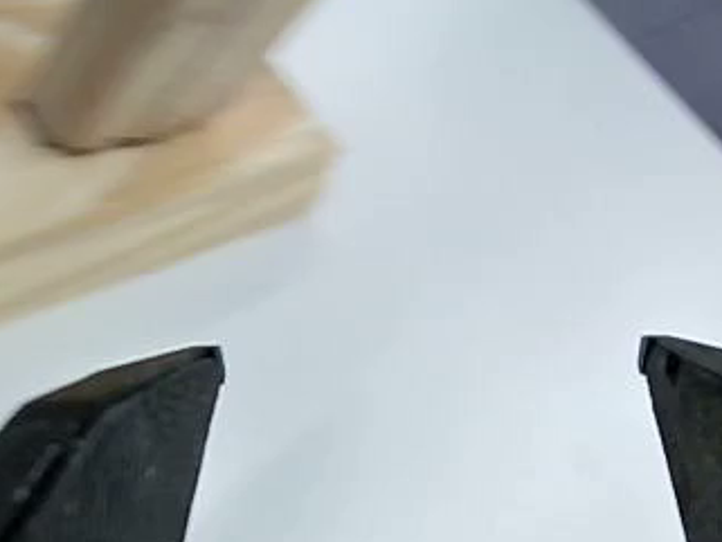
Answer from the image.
In terms of distance from the camera, does point (46, 190) exceed point (680, 426)?

yes

From this vantage point, how far off is point (178, 57)?

about 142mm

Point (183, 374) vs point (115, 133), which is nearer the lens?

point (183, 374)

What is the Euclidean distance between point (46, 190) and point (183, 374)?

about 78mm

Looking at this photo, what's the depth of point (248, 295)?

about 194mm

Give the 3D distance separating point (248, 295) and point (115, 133).

about 57mm

